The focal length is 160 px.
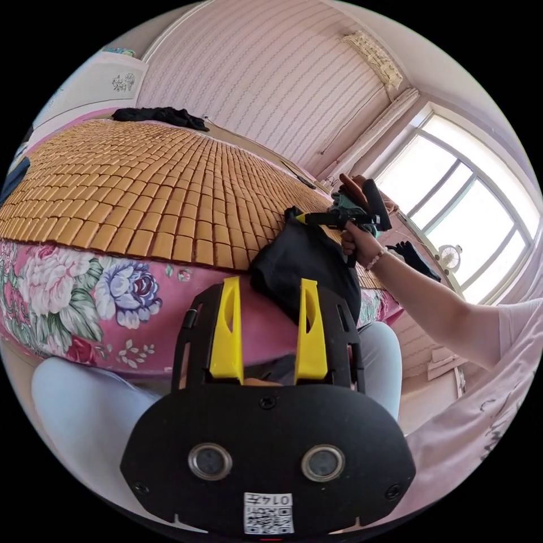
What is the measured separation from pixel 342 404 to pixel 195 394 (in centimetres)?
5.4

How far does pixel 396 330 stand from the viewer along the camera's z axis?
5.338ft

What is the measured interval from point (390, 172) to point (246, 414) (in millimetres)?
3364

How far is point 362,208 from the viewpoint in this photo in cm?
73.8

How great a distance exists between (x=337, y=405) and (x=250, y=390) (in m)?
0.033

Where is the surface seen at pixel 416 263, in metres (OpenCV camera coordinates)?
(0.778, -0.072, 0.654)

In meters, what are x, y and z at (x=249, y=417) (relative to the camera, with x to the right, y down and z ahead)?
(-0.008, 0.047, 0.040)

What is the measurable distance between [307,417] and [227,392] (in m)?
0.030

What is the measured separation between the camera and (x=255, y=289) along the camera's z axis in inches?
9.83

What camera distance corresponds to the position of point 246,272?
0.851ft

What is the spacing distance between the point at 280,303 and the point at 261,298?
1.23 inches

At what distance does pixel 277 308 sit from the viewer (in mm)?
254

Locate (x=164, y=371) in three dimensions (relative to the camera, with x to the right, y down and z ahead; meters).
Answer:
(-0.123, 0.108, 0.135)

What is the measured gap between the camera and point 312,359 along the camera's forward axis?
0.066 meters

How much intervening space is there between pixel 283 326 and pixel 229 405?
0.201 m

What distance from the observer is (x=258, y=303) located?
24.0cm

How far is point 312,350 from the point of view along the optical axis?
69 millimetres

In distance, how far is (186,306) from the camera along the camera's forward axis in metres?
0.175
